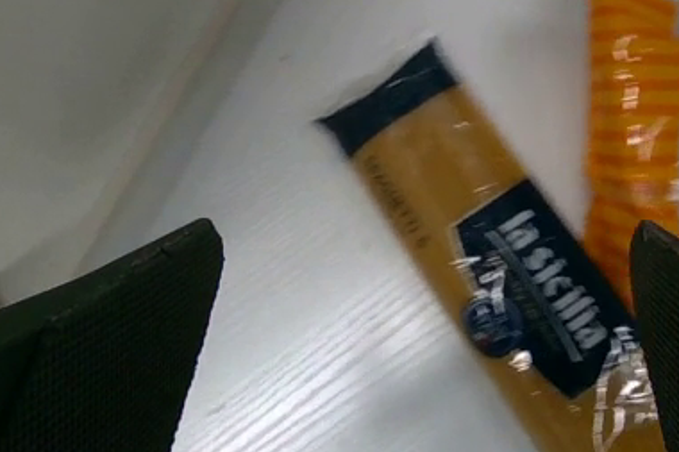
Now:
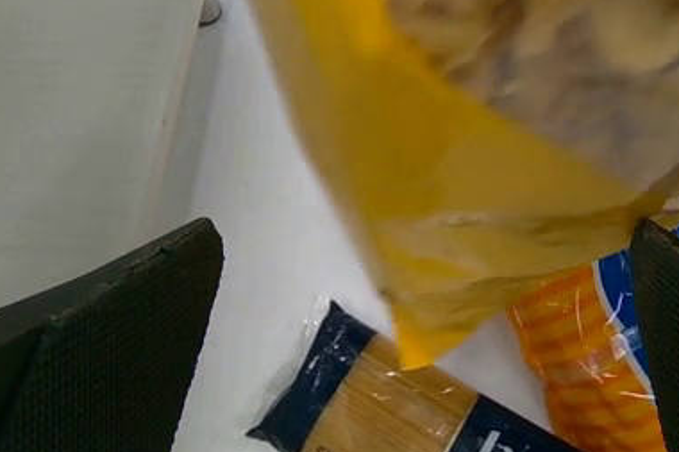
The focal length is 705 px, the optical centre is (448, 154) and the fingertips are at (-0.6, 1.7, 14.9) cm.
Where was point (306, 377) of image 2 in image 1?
[382, 94]
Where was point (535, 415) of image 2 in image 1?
[571, 215]
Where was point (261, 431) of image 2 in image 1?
[327, 123]
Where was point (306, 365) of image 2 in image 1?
[386, 83]
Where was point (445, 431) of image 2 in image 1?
[484, 192]
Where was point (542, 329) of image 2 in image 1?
[612, 143]
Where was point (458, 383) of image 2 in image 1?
[511, 157]
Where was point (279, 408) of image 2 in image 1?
[349, 109]
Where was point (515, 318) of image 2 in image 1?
[590, 122]
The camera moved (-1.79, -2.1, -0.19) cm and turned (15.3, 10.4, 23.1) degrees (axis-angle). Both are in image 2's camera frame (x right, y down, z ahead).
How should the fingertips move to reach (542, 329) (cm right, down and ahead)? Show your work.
In image 1: (612, 143)
Lens distortion: small
Without the rotation = (612, 143) rotated by (-15.3, -10.4, -23.1) degrees = (506, 289)
Parallax in y = 289 - 329 = -40 px
Pixels from centre = 289 - 154 = 135 px
Depth = (focal length * move down - pixels from centre * move ahead) / parallax = (705 * (-2.1) - 135 * (-0.19)) / (-40) = (-1480.5 - (-25.65)) / (-40) = -1454.85 / (-40) = 36.4 cm
Right of the camera = (x - centre x) * depth / focal length = (542 - 448) * 36.4 / 705 = 4.9 cm
Down from the camera = (y - centre y) * depth / focal length = (329 - 154) * 36.4 / 705 = 9.0 cm
Offset = (right, down, depth) - fingertips = (4.9, 9.0, 36.4) - (-0.6, 1.7, 14.9) = (5.5, 7.3, 21.5) cm
Between the fingers? no
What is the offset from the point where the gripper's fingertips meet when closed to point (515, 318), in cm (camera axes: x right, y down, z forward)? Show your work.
In image 1: (590, 122)
Lens distortion: small
Without the rotation = (590, 122) rotated by (-15.3, -10.4, -23.1) degrees = (478, 279)
Parallax in y = 279 - 318 = -39 px
Pixels from centre = 279 - 154 = 125 px
Depth = (focal length * move down - pixels from centre * move ahead) / parallax = (705 * (-2.1) - 125 * (-0.19)) / (-39) = (-1480.5 - (-23.75)) / (-39) = -1456.75 / (-39) = 37.4 cm
Right of the camera = (x - centre x) * depth / focal length = (515 - 448) * 37.4 / 705 = 3.6 cm
Down from the camera = (y - centre y) * depth / focal length = (318 - 154) * 37.4 / 705 = 8.7 cm
Offset = (right, down, depth) - fingertips = (3.6, 8.7, 37.4) - (-0.6, 1.7, 14.9) = (4.2, 7.0, 22.5) cm
Between the fingers? no
